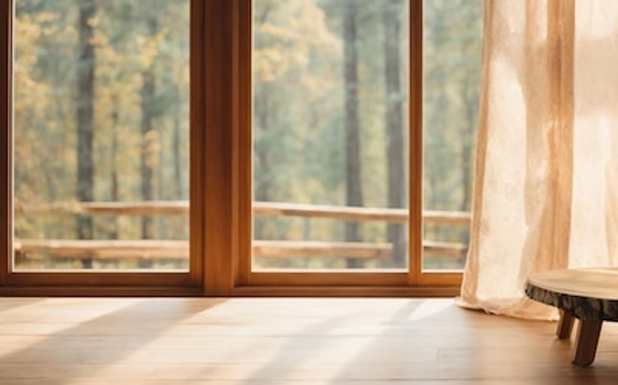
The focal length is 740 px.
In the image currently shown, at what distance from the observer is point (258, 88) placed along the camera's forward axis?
5.24 m

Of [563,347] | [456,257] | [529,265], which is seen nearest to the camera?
[563,347]

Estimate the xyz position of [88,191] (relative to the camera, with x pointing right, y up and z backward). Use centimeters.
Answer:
(-144, 1, -499)

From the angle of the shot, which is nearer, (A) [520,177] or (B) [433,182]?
(A) [520,177]

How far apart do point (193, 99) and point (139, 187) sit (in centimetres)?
218

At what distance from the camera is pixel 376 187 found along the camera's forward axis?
16.8 feet

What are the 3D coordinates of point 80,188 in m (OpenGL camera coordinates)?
(-1.48, 0.03, -4.96)

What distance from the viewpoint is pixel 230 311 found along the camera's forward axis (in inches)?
104

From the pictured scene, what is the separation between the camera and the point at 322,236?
17.5 feet

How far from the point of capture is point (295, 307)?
269cm

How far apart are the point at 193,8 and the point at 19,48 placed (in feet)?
8.30

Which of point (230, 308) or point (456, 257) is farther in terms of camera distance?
point (456, 257)

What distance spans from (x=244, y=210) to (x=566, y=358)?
138cm

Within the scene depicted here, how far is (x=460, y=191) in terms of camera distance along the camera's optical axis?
16.5ft

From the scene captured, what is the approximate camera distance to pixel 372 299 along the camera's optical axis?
2829 millimetres

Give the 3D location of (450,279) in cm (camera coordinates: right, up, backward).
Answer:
(55, -34, -284)

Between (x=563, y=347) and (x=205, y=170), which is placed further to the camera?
(x=205, y=170)

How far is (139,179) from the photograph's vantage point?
4946 mm

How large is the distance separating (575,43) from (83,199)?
138 inches

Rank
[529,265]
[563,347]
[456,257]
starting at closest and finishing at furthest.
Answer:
[563,347]
[529,265]
[456,257]

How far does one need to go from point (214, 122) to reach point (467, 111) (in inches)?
104

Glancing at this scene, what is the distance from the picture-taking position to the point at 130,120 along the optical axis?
500cm

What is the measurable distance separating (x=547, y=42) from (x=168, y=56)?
327cm
